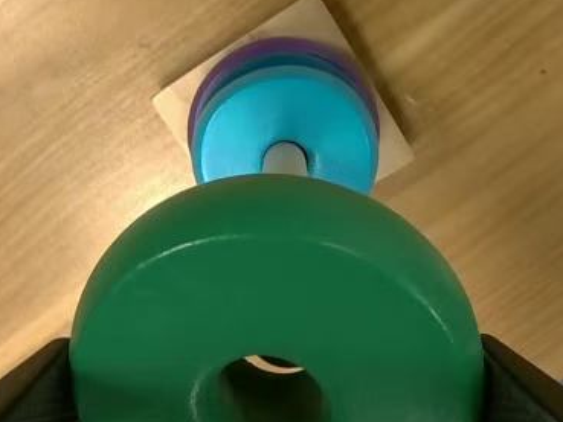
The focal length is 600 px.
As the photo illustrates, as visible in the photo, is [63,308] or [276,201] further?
[63,308]

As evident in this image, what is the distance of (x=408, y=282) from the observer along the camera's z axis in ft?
0.235

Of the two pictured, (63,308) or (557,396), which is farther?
(63,308)

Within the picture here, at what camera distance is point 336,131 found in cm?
21.3

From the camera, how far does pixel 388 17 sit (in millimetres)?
260

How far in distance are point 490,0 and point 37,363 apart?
9.65 inches

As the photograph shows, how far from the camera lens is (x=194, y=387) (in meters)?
0.078

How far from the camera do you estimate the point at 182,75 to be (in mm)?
267

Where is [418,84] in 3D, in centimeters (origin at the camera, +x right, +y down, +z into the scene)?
(6.2, -5.8, 26.9)

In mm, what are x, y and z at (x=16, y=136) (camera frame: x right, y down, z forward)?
(-126, -35, 276)

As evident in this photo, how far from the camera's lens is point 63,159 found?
280mm

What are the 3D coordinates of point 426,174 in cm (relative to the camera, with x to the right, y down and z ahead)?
(6.8, -1.8, 28.3)

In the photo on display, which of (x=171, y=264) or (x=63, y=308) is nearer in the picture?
(x=171, y=264)

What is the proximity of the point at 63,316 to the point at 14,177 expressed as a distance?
0.075 meters

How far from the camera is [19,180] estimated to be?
28.3 centimetres

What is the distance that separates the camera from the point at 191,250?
0.071m

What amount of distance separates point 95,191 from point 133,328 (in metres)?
0.222

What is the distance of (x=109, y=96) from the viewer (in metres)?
0.270

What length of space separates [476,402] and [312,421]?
0.072ft

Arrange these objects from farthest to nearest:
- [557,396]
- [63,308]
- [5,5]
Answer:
[63,308] > [5,5] > [557,396]

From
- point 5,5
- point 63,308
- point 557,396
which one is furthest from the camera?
point 63,308

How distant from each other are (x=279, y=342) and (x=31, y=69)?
0.238 meters
